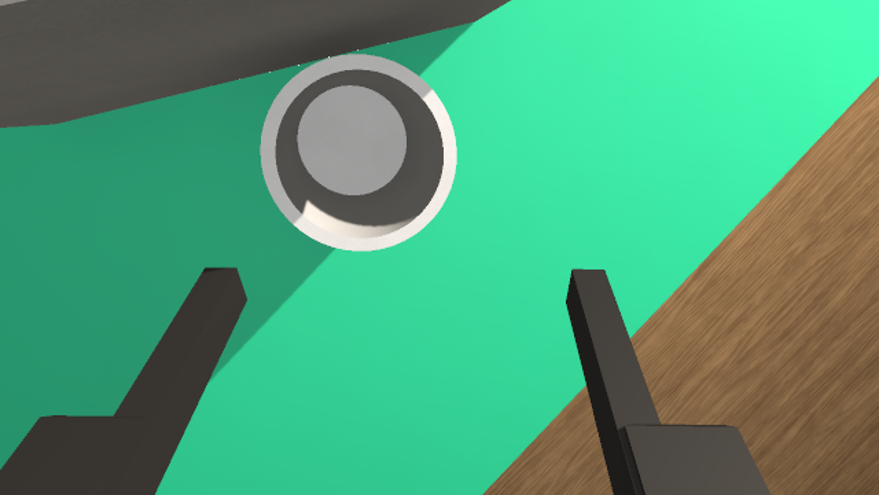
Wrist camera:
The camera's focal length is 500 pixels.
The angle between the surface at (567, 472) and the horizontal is 0°.
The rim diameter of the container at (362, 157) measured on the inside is 51 mm.
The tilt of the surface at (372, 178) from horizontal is 0°.
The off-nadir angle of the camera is 19°.
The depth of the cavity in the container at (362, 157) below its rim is 73 mm.
